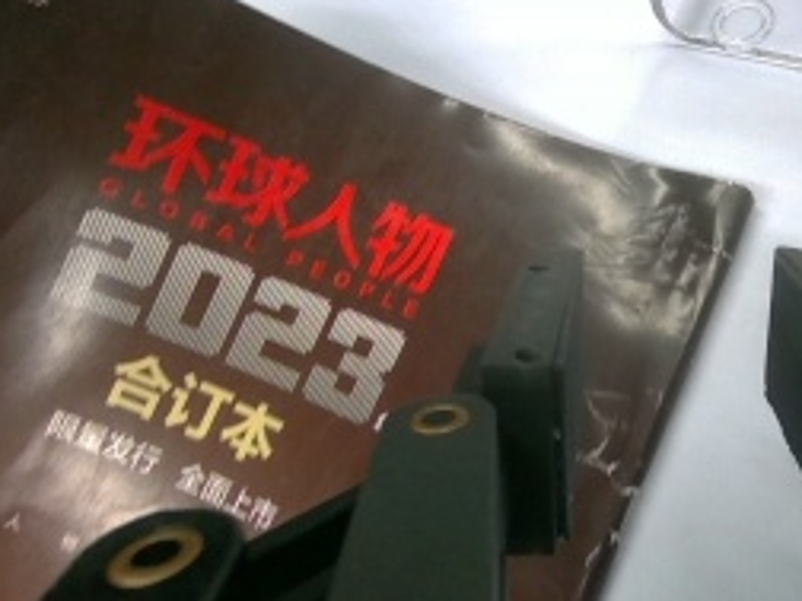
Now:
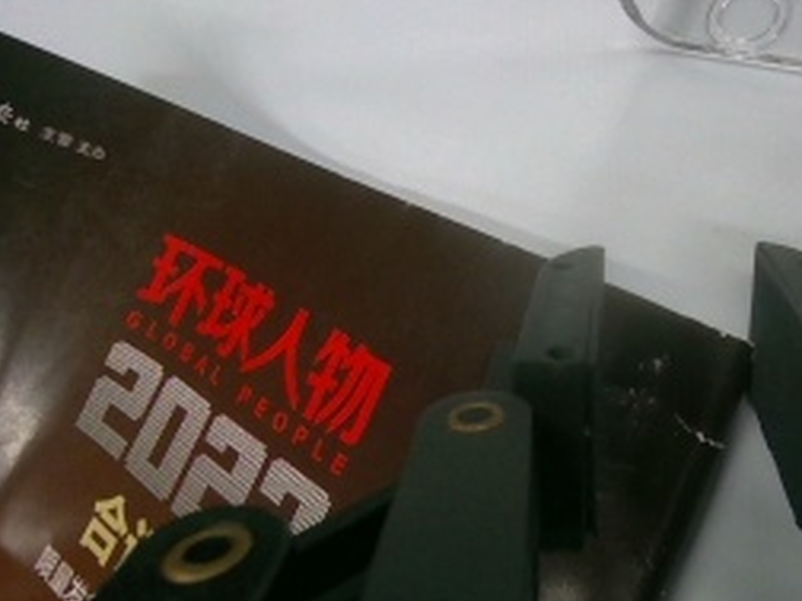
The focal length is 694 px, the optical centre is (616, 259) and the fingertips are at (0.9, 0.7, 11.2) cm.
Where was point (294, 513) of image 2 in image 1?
[366, 354]
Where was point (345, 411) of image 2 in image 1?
[411, 267]
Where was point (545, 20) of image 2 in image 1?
[588, 19]
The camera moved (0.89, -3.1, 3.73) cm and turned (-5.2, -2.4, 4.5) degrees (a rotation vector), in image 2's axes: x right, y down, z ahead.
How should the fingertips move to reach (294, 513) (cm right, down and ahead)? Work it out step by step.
Same point in image 1: (366, 354)
Lens distortion: small
Without the rotation = (366, 354) rotated by (5.2, 2.4, -4.5) degrees = (406, 307)
Parallax in y = 307 - 513 = -206 px
Pixels from centre = 307 - 259 = 48 px
Depth = (focal length * move down - pixels from centre * move ahead) / parallax = (694 * (-3.1) - 48 * 3.73) / (-206) = (-2151.4 - 179.04) / (-206) = -2330.44 / (-206) = 11.3 cm
Right of the camera = (x - centre x) * depth / focal length = (294 - 616) * 11.3 / 694 = -5.2 cm
Down from the camera = (y - centre y) * depth / focal length = (513 - 259) * 11.3 / 694 = 4.1 cm
Offset = (right, down, depth) - fingertips = (-5.2, 4.1, 11.3) - (0.9, 0.7, 11.2) = (-6.1, 3.4, 0.1) cm
Between the fingers? no
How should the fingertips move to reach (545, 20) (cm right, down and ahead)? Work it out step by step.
Same point in image 1: (588, 19)
Lens distortion: small
Without the rotation = (588, 19) rotated by (5.2, 2.4, -4.5) degrees = (595, -52)
Parallax in y = -52 - 20 = -72 px
Pixels from centre = -52 - 259 = -311 px
Depth = (focal length * move down - pixels from centre * move ahead) / parallax = (694 * (-3.1) - (-311) * 3.73) / (-72) = (-2151.4 - (-1160.03)) / (-72) = -991.37 / (-72) = 13.8 cm
Right of the camera = (x - centre x) * depth / focal length = (545 - 616) * 13.8 / 694 = -1.4 cm
Down from the camera = (y - centre y) * depth / focal length = (20 - 259) * 13.8 / 694 = -4.8 cm
Offset = (right, down, depth) - fingertips = (-1.4, -4.8, 13.8) - (0.9, 0.7, 11.2) = (-2.3, -5.5, 2.6) cm
Between the fingers? no
